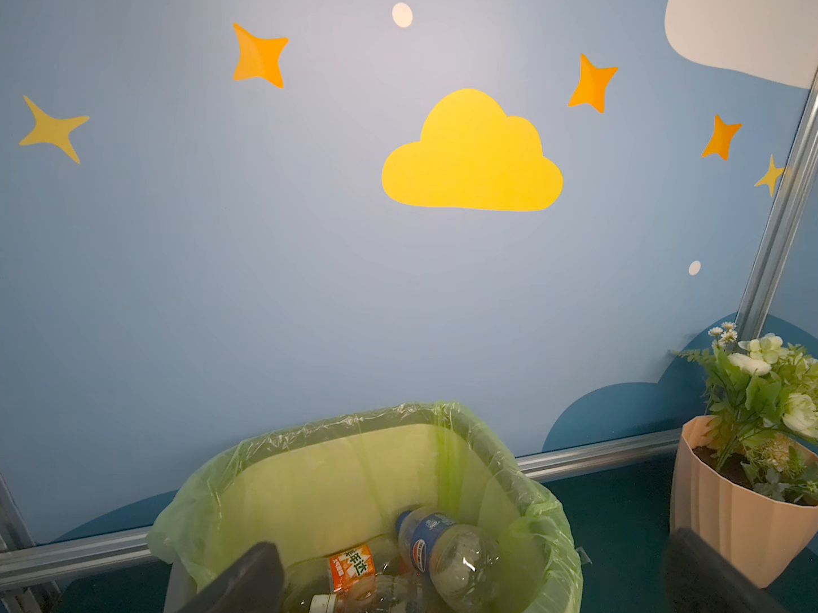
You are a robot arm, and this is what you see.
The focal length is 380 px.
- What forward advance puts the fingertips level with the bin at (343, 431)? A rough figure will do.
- Around 242 mm forward.
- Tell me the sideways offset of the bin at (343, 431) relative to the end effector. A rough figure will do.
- 119 mm to the left, approximately.
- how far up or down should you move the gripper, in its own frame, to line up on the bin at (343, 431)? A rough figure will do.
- It's 164 mm down.
